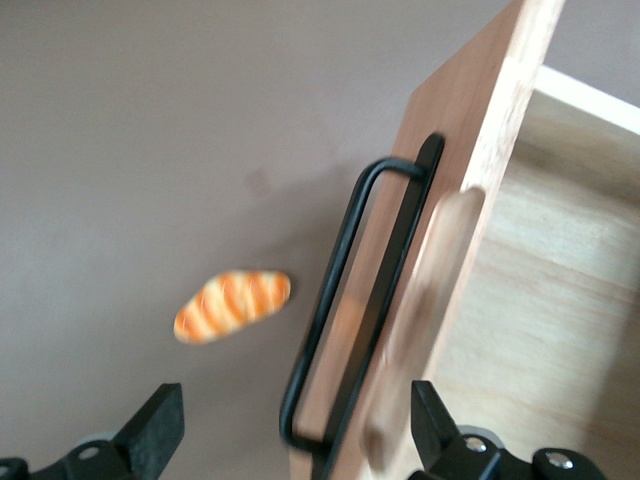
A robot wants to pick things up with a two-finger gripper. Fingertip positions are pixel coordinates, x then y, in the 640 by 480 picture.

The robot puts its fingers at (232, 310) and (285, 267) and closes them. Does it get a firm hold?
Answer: No

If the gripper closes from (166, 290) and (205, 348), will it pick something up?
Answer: No

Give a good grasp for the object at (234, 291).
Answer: [[216, 267], [247, 329]]

